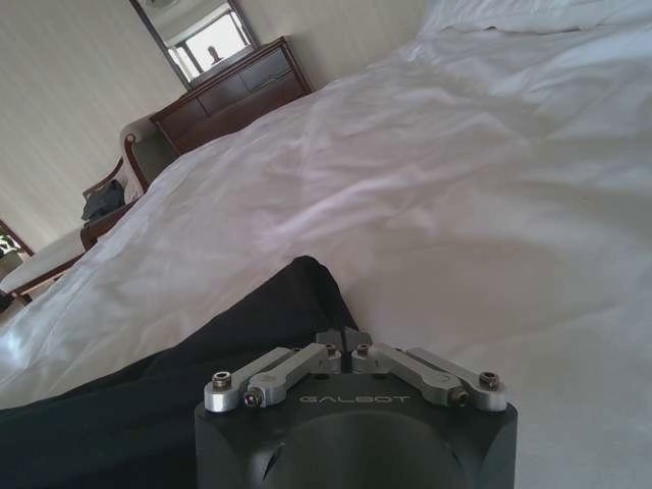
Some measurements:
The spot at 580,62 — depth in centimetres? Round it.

approx. 44 cm

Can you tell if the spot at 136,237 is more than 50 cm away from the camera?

yep

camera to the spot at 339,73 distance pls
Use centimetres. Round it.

approx. 322 cm

